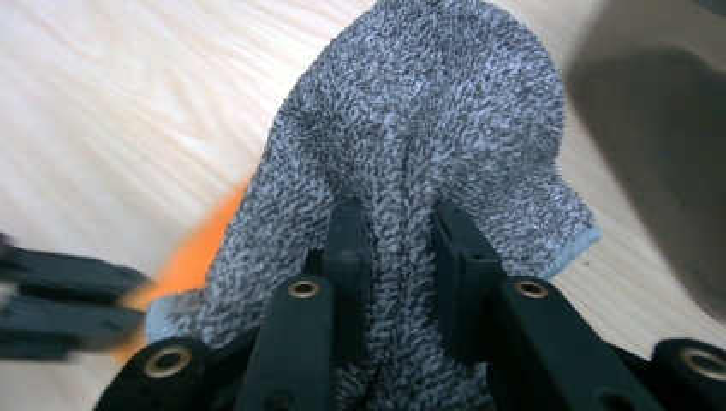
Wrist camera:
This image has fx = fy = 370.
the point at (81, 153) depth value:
23.3 cm
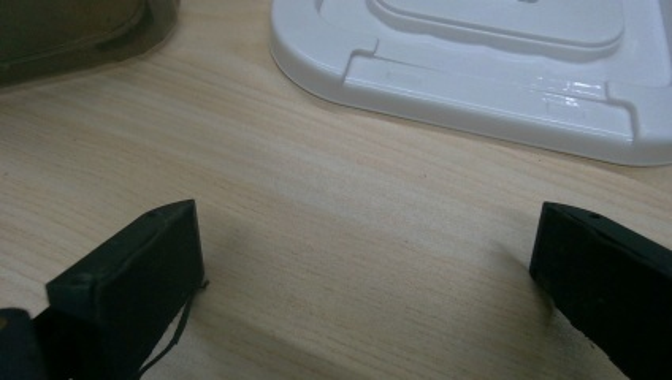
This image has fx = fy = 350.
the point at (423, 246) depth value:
10.1 cm
